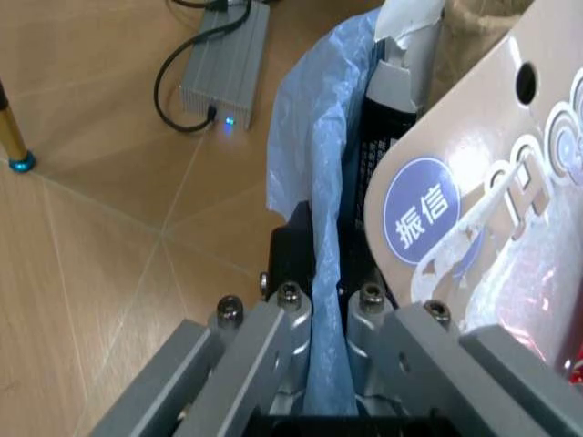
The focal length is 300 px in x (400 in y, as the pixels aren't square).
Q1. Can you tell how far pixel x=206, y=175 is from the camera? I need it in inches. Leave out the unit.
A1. 21.6

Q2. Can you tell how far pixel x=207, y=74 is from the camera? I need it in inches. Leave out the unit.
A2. 22.8

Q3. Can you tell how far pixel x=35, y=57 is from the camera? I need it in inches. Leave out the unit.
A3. 21.6

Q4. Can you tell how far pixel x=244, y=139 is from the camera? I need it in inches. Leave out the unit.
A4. 23.4

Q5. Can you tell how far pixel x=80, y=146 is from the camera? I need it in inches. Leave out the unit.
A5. 20.1

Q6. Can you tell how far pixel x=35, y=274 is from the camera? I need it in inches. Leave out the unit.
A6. 16.8

